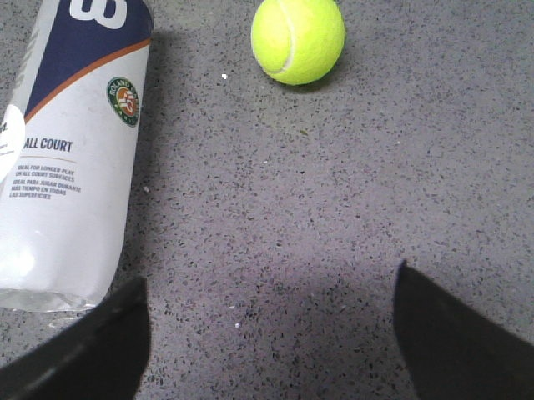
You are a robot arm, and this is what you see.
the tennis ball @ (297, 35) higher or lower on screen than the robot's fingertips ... higher
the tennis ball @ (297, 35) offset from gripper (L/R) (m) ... right by 0.017
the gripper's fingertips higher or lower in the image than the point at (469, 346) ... higher
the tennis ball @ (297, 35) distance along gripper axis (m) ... 0.192
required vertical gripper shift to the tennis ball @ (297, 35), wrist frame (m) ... up by 0.071
